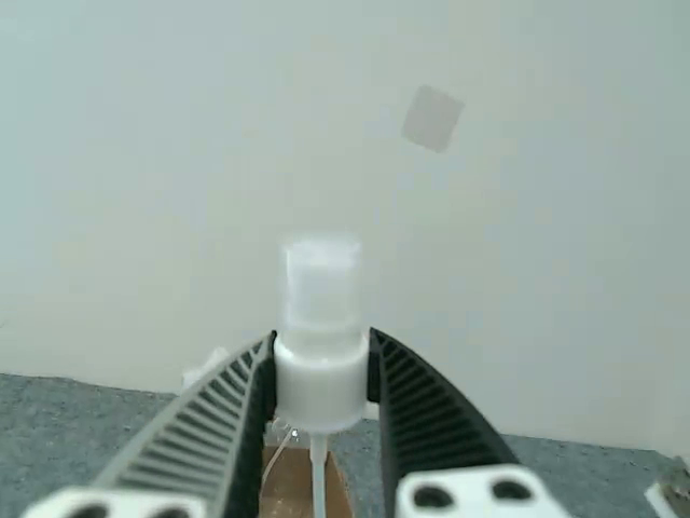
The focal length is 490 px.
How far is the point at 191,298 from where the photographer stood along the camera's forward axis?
0.539 metres

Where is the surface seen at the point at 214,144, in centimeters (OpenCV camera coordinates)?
(-13.4, -12.1, 50.1)

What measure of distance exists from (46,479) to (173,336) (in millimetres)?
186

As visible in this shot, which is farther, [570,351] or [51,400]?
[570,351]

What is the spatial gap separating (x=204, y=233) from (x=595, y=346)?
560 millimetres

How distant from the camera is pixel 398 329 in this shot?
61.2cm

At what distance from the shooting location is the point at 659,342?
721mm

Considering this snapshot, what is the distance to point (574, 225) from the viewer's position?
0.631 m

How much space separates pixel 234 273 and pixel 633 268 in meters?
0.539

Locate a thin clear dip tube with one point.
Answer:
(317, 475)

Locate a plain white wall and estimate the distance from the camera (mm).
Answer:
(162, 163), 495 mm

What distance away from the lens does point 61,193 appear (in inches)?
18.94

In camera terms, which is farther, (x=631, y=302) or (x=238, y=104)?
(x=631, y=302)

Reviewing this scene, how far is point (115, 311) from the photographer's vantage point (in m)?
0.524

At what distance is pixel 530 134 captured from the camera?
580 mm

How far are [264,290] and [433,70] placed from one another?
1.010ft

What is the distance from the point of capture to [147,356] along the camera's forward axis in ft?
1.790

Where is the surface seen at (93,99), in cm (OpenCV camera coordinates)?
(-23.9, -15.4, 46.6)
